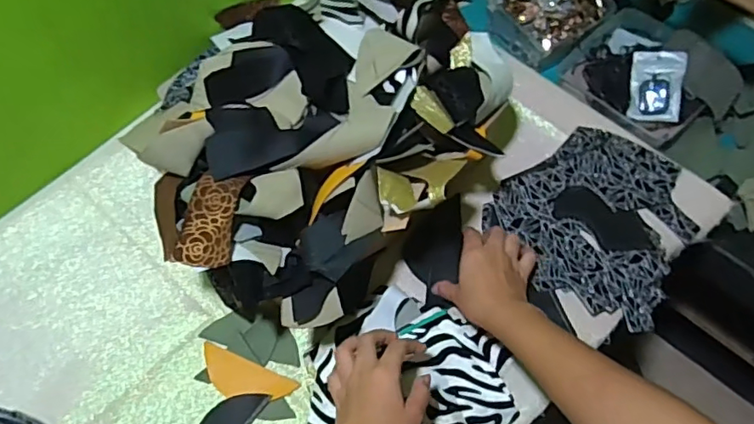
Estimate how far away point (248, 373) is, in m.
0.589
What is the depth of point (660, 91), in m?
0.818
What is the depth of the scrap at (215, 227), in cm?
50.3
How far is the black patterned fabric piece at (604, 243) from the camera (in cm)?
65.4
